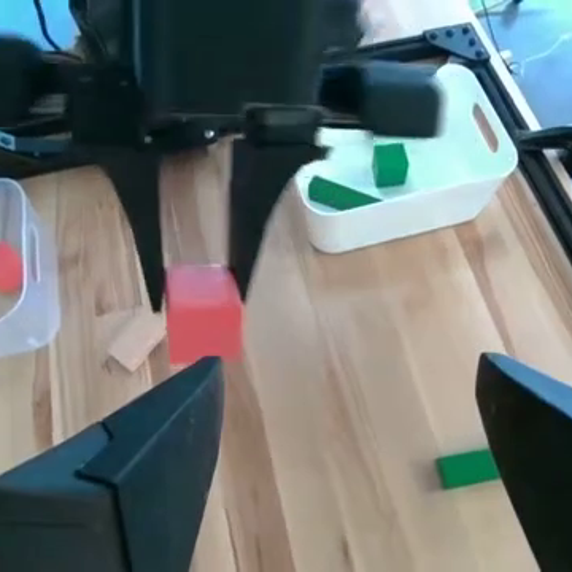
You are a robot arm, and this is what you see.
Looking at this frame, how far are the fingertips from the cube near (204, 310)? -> around 11.2 centimeters
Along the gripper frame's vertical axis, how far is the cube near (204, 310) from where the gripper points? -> down by 2.6 centimeters
